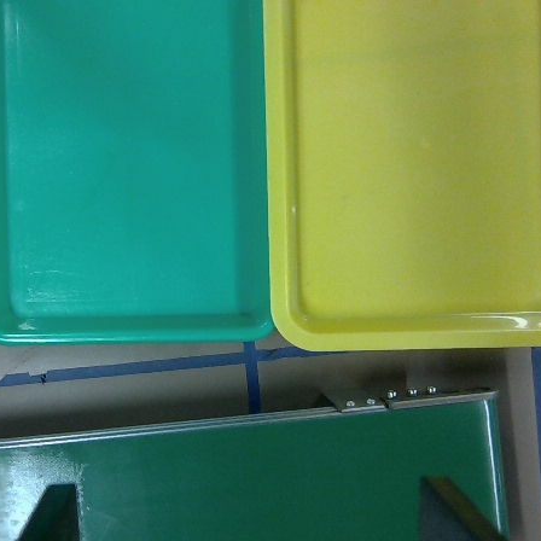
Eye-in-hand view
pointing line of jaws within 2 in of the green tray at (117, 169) No
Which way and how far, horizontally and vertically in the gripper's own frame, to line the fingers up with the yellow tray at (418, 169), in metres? Right 0.164 m, up 0.122 m
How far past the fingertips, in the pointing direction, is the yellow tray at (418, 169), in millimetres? 318 mm
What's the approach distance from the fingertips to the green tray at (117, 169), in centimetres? 32.7 cm
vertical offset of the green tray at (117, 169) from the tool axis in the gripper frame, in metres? Up 0.123 m
